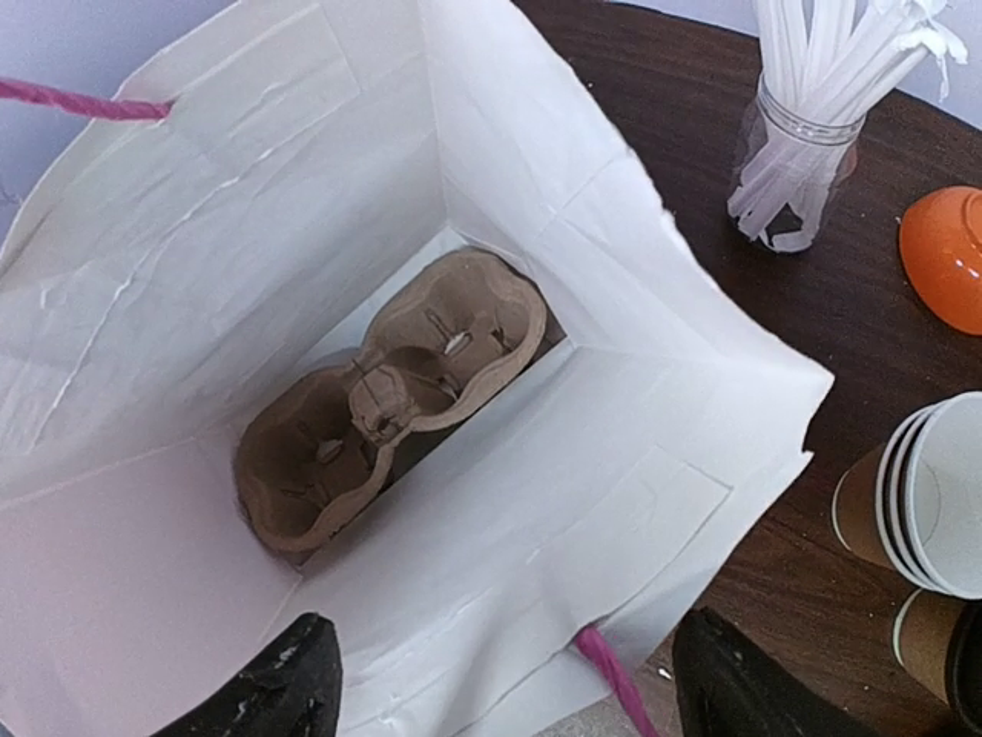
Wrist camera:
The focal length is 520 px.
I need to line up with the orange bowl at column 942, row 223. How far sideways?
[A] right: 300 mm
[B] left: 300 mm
[A]
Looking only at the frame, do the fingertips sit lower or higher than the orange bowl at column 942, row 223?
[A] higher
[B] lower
[B]
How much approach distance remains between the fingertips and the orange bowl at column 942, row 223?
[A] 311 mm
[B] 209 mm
[B]
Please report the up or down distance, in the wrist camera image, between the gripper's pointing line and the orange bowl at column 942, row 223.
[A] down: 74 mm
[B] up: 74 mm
[B]
